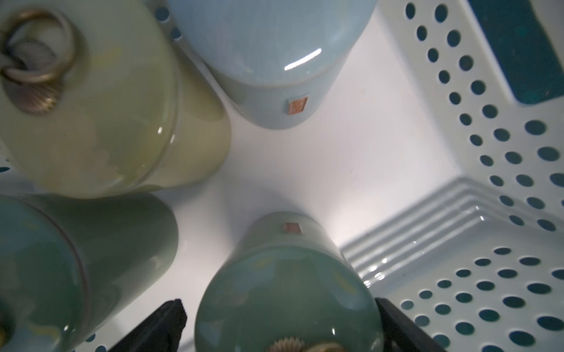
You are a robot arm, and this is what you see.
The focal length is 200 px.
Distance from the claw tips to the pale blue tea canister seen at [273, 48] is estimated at 0.098 m.
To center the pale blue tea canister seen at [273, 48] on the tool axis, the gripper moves 0.002 m to the left and 0.097 m up.
